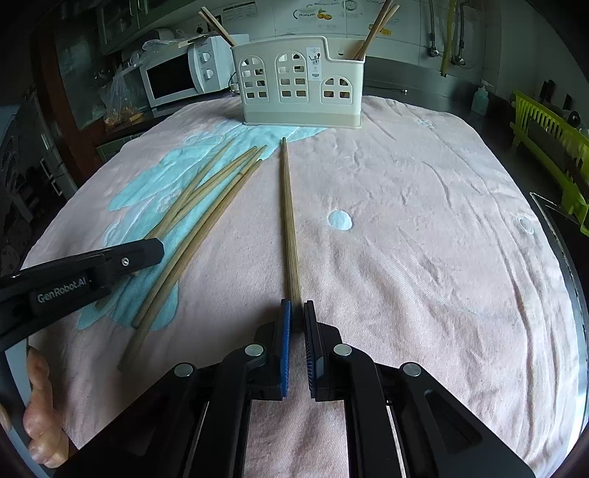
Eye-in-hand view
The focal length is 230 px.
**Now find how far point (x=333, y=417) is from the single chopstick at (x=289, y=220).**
14 cm

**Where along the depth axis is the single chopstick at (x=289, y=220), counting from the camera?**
17 cm

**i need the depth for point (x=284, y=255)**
16 cm

